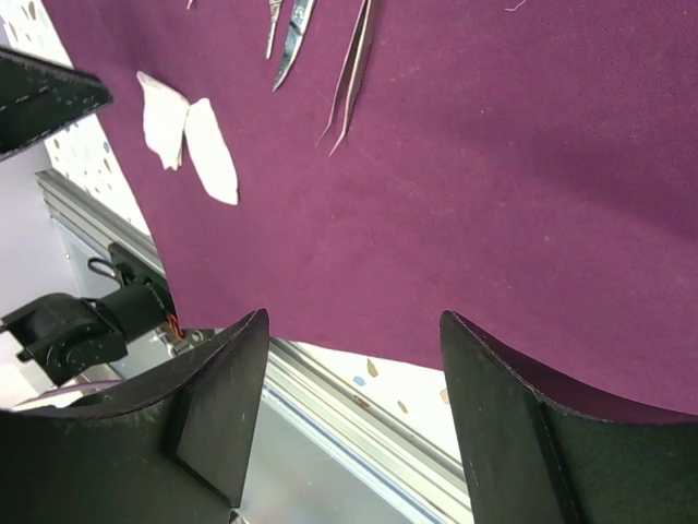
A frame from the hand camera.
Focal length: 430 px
the spot at (x=390, y=354) camera depth: 0.316 metres
the spot at (x=472, y=200) distance from lens: 0.221 metres
viewer distance to the spot at (x=279, y=165): 0.299 metres
